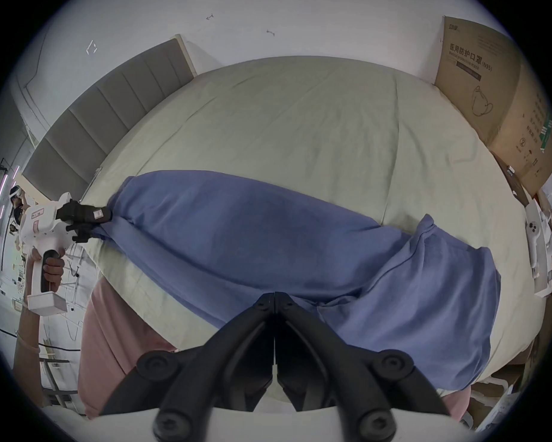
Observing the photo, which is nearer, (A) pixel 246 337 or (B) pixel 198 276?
(A) pixel 246 337

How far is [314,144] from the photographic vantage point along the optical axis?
9.21 inches

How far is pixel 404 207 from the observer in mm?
168

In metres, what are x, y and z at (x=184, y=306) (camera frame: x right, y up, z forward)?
(-0.103, -0.096, 0.157)

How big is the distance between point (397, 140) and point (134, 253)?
44.1cm

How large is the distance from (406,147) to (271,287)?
29.7 cm

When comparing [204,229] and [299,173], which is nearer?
[204,229]

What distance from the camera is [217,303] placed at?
0.489 ft

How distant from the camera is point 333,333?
0.203 feet

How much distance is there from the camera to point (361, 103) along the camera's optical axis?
284 millimetres

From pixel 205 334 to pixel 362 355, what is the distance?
0.514ft

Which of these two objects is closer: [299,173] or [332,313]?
[332,313]

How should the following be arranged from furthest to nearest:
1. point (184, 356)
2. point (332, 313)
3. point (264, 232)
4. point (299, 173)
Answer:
point (299, 173), point (264, 232), point (332, 313), point (184, 356)

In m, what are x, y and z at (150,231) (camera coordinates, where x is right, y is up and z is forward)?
(-0.176, -0.014, 0.197)

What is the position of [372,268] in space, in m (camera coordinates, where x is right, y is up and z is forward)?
(0.094, -0.046, 0.145)

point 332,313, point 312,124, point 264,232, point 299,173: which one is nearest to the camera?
point 332,313

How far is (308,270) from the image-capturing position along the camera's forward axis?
0.155m

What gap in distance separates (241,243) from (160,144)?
1.203ft

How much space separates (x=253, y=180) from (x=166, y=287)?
17.2 centimetres

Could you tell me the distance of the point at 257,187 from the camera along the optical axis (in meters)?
0.200

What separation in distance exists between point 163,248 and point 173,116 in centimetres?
48.0

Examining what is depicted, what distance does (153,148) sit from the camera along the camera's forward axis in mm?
332

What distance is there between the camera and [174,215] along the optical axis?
0.197m
